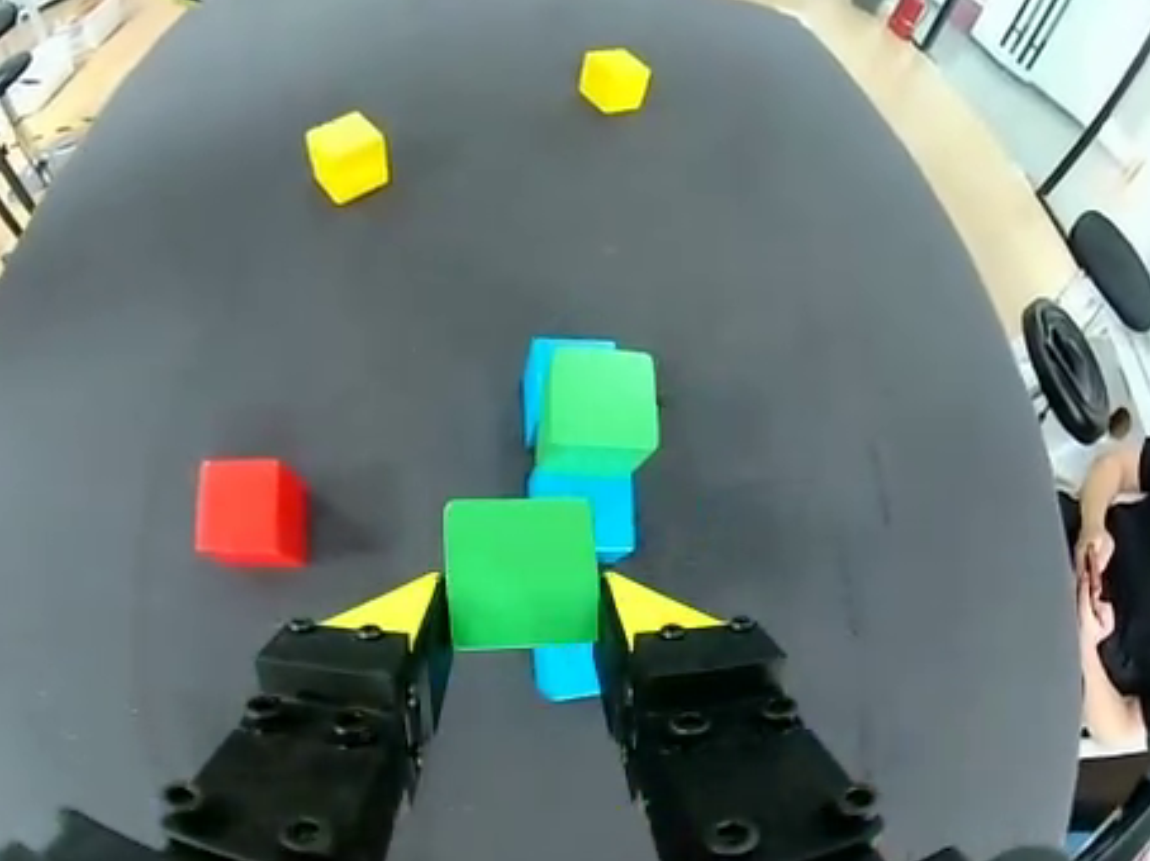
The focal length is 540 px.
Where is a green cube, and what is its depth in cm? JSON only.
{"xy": [520, 555], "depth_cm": 9.6}
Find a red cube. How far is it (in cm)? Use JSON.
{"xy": [252, 500], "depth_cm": 14.6}
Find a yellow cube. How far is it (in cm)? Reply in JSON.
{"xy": [348, 150], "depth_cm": 22.3}
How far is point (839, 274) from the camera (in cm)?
26.2
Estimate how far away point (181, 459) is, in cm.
17.6
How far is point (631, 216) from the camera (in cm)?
25.9
